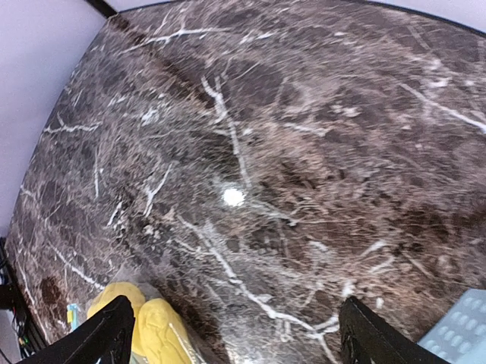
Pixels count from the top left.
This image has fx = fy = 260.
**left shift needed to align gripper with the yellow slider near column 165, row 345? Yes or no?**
yes

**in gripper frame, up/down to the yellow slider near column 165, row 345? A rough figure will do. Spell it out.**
thirteen centimetres down

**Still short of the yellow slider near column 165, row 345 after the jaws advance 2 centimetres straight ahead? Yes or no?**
yes

